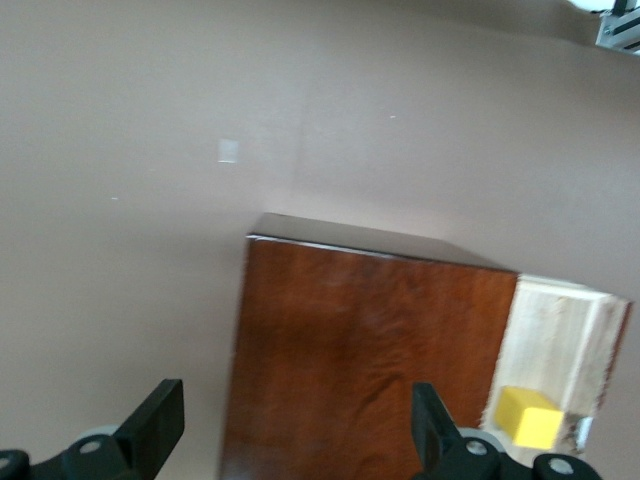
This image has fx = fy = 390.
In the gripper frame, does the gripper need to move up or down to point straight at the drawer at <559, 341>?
down
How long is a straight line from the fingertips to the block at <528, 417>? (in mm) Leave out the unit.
388
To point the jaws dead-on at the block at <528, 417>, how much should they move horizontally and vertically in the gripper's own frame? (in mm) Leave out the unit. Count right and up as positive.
242, -157
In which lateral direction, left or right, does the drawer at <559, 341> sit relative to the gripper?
right
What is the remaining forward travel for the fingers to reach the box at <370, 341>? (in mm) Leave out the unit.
193
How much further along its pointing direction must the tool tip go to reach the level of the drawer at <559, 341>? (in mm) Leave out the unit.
297
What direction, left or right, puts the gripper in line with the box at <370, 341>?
right
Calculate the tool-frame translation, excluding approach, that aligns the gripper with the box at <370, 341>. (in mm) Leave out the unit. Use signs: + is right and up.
54, -45
